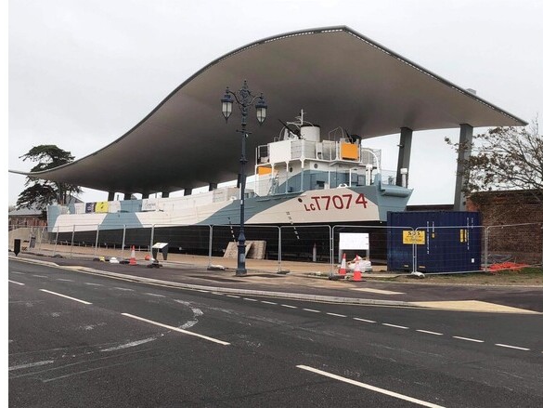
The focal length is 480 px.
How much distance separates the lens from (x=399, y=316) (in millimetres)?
10858

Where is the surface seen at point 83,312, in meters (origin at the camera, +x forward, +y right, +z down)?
(10.32, -3.98, 2.30)

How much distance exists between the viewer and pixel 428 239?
20.6 m

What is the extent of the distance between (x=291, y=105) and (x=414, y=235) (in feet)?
71.8

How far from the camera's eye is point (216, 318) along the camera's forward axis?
32.3 ft

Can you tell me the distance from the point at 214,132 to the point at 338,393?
4474 centimetres

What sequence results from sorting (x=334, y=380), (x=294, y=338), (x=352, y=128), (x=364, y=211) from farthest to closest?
(x=352, y=128), (x=364, y=211), (x=294, y=338), (x=334, y=380)

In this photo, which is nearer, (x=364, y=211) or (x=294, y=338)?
(x=294, y=338)

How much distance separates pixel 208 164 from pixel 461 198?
36.5 metres

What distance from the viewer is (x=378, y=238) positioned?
28162mm

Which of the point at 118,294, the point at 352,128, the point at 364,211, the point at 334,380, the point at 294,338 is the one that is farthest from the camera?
the point at 352,128

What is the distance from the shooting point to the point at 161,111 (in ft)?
142

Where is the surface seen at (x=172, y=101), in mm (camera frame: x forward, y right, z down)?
(40618, -8286, -8526)

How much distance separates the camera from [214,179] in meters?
73.0

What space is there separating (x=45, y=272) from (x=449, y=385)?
63.5 ft

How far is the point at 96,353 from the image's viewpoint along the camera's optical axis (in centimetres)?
684

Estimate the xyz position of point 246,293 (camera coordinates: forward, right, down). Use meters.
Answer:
(14.70, -0.76, 2.70)

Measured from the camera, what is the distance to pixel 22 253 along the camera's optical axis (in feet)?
123

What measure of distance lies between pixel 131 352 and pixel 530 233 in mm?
25976

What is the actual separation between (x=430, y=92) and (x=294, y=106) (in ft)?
37.1

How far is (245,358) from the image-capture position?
6.66 m

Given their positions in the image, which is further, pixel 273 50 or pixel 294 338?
pixel 273 50

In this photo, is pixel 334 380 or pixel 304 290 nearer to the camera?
pixel 334 380
